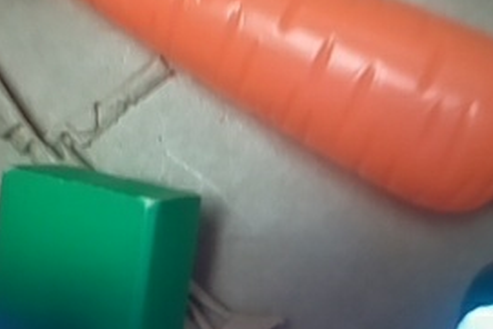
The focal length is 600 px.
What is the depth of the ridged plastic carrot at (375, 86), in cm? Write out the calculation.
Physical span ≈ 2.7 cm
Opposite edges: (337, 162), (416, 6)
Span in pixels = sqrt((416 - 337)^2 + (162 - 6)^2) = 175 px
Distance from the camera = focal length * physical span / span in pixels = 600 * 2.7 / 175 = 9.3 cm
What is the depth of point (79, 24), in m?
0.118
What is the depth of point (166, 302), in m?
0.088
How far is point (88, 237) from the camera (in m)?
0.087
